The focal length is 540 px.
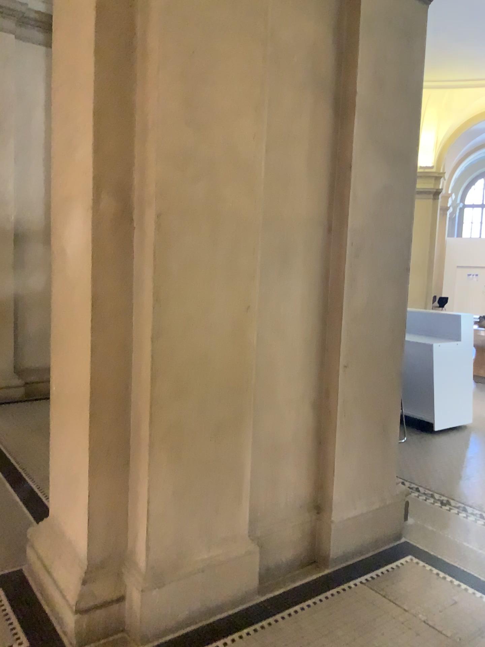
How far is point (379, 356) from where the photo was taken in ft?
9.71

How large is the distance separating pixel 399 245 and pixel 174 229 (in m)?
1.42

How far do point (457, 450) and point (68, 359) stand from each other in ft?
12.2

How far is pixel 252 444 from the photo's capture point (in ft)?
8.59

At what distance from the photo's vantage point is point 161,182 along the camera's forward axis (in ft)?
6.93

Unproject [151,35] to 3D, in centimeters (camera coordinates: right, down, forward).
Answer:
(-34, -107, 206)

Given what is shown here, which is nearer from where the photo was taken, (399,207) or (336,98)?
(336,98)

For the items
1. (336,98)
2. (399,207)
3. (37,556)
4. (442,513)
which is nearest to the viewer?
(37,556)

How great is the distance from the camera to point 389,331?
2996mm

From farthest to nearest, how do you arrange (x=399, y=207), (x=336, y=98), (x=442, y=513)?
(x=442, y=513), (x=399, y=207), (x=336, y=98)

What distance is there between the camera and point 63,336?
8.09 feet

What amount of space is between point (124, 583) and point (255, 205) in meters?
1.72

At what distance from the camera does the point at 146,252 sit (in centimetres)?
218

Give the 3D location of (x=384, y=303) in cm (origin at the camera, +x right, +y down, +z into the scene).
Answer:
(78, -7, 294)

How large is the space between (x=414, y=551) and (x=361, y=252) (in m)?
1.72

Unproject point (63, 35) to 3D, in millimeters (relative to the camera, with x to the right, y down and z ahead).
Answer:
(-752, -1184, 2268)

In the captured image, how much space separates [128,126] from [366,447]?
6.70 ft

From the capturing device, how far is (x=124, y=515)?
2.32m

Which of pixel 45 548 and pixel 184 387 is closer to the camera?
pixel 184 387

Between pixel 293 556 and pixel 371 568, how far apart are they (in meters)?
0.44

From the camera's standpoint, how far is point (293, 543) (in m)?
2.79

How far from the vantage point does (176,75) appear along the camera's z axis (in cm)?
209

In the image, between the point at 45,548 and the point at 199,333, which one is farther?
the point at 45,548
